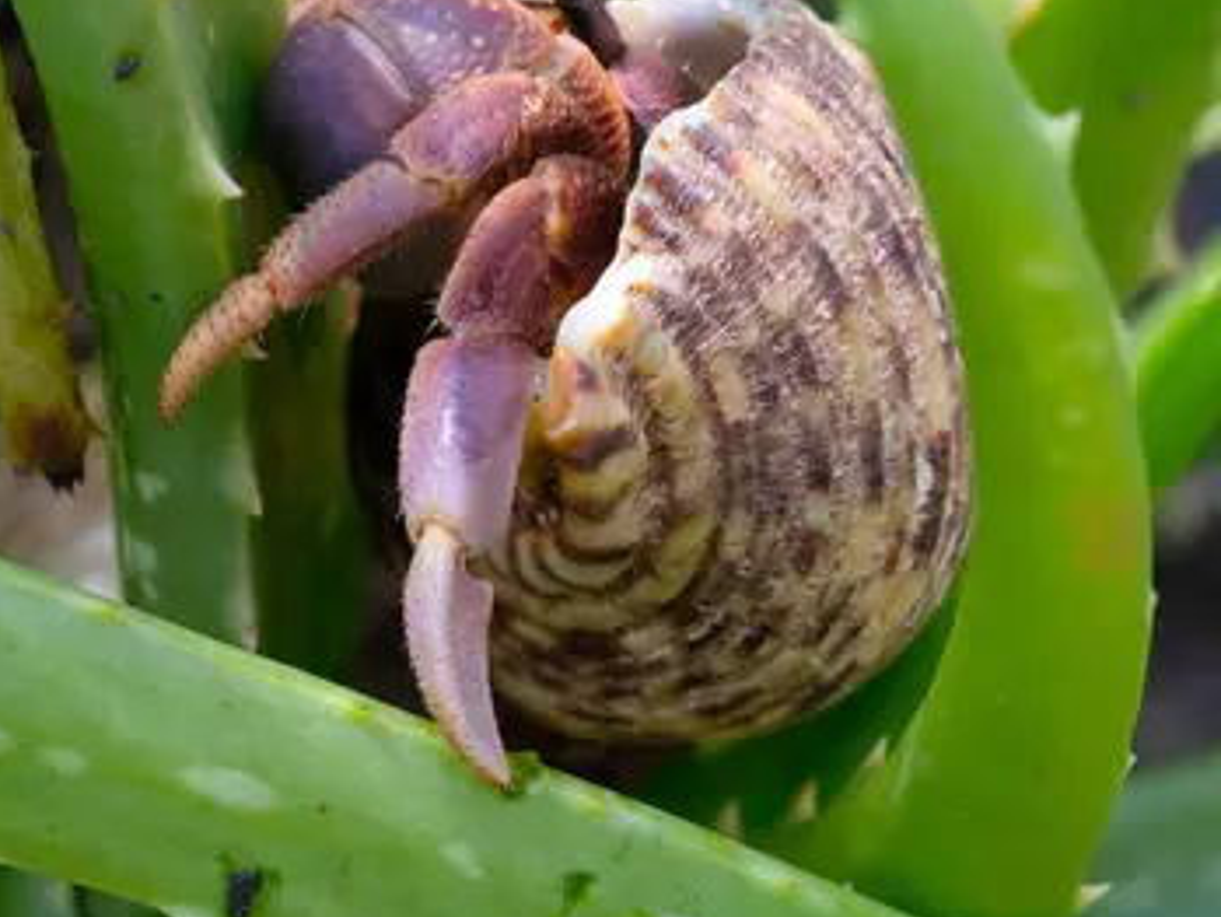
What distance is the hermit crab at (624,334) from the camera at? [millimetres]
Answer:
~158 millimetres
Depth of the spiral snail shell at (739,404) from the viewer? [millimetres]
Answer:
~162 millimetres
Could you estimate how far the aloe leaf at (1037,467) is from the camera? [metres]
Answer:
~0.162 metres
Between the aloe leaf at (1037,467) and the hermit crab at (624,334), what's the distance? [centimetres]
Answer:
~2.2 centimetres
